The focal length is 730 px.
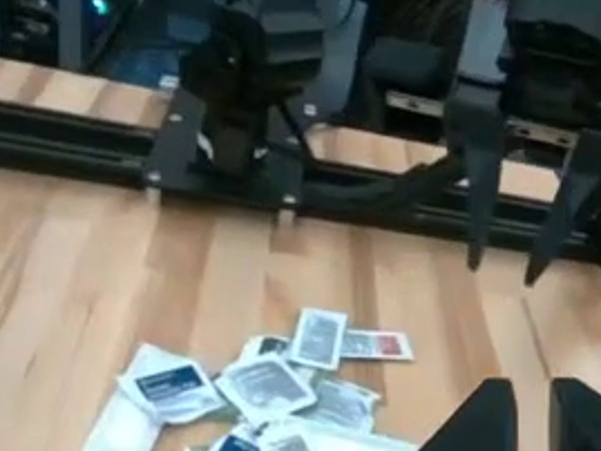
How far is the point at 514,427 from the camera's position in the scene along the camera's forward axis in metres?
0.085

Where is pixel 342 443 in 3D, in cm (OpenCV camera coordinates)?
(2.6, 13.5, 44.6)

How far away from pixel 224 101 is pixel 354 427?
285 millimetres

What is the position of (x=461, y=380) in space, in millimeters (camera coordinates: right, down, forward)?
(115, 112, 507)

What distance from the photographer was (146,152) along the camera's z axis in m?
0.669

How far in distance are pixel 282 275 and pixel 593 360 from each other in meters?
0.257

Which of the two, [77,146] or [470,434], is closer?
[470,434]

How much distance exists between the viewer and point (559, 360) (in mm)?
539

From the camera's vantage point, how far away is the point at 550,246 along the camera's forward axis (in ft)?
1.068

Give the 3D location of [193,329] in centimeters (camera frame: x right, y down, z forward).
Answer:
(-6.9, 7.1, 51.4)

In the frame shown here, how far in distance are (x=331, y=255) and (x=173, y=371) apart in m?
0.183

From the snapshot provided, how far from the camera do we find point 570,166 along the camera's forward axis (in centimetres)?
32.3

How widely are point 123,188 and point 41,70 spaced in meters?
0.211

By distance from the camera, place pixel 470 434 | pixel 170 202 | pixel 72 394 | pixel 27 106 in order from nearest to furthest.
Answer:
pixel 470 434, pixel 72 394, pixel 170 202, pixel 27 106

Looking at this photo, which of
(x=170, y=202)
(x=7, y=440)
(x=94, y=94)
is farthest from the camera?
(x=94, y=94)

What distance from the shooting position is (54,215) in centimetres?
60.0

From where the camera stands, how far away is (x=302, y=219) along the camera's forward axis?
649mm

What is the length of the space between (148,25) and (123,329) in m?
2.175

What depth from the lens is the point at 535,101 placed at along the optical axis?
33.8cm

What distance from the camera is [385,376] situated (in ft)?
1.639

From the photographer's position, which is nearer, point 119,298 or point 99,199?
point 119,298

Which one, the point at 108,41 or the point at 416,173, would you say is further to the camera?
the point at 108,41

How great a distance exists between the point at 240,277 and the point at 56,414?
17.0 centimetres
